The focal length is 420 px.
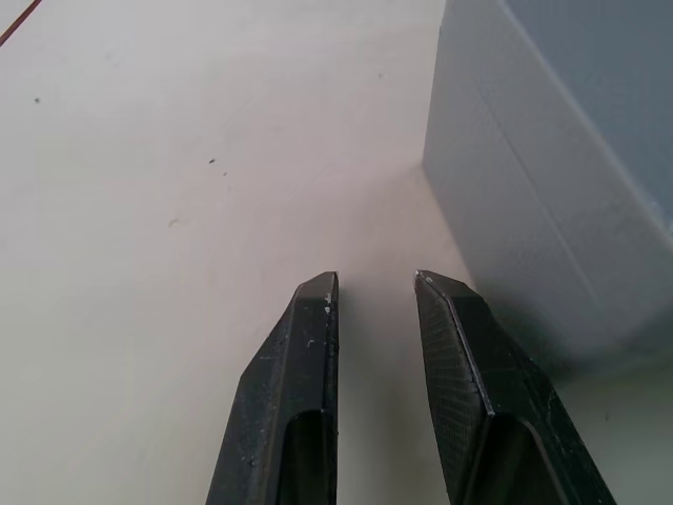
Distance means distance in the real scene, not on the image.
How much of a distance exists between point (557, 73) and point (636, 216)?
0.092 feet

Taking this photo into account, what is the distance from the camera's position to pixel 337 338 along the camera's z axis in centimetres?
7.4

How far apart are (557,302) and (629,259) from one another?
0.013m

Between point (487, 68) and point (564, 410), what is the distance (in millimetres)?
60

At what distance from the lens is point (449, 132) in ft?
0.298

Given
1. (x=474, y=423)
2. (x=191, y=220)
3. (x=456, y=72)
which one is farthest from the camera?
(x=191, y=220)

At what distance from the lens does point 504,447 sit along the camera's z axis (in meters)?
0.058

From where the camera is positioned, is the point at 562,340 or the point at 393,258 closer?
the point at 562,340

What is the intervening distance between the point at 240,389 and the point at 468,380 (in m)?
0.035

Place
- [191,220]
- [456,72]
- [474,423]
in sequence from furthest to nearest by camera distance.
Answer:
[191,220] > [456,72] > [474,423]

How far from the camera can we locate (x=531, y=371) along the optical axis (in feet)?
0.207

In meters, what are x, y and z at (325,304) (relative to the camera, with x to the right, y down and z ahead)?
(-0.002, 0.010, 0.076)

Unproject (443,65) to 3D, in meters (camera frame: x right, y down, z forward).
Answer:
(0.023, -0.041, 0.092)

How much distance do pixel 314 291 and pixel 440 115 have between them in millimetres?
50

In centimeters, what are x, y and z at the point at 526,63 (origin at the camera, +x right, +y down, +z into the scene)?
(3.2, -3.2, 7.0)

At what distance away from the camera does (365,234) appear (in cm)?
11.3

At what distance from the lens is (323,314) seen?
0.074 m

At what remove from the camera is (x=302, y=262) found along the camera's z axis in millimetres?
110

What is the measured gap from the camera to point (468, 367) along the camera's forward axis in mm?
63

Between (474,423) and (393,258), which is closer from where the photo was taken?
(474,423)

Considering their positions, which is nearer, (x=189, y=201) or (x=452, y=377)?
(x=452, y=377)

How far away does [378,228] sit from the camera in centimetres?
11.3

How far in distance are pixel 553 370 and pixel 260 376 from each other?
50 mm
